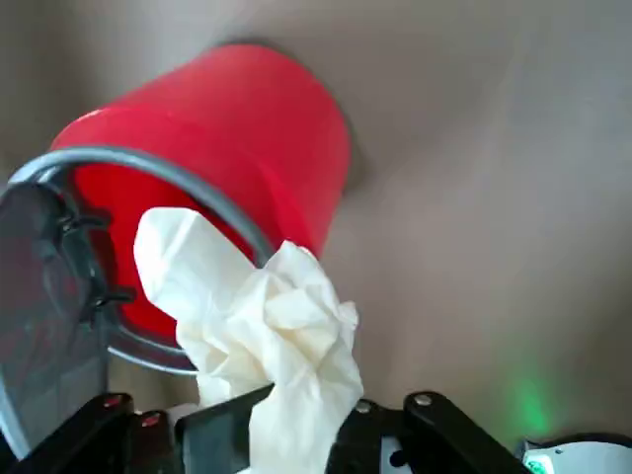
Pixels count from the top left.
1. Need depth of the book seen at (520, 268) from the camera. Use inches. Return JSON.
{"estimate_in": null}
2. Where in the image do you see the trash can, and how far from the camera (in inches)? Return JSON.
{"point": [247, 128], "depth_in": 8.5}
